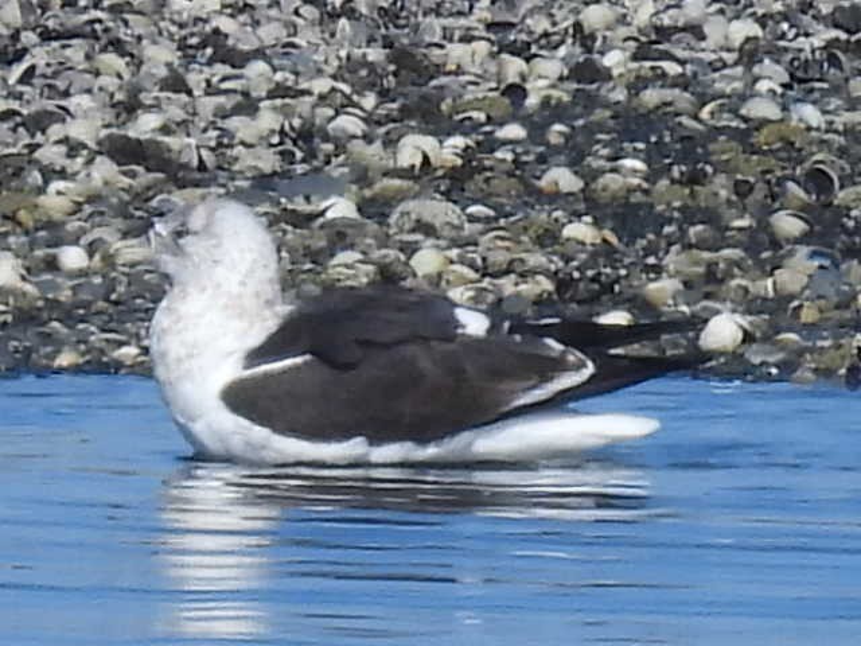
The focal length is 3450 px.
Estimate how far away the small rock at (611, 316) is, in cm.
1271.9
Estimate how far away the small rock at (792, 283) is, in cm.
1321.1
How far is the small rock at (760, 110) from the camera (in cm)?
1610.9
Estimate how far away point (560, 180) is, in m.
14.97
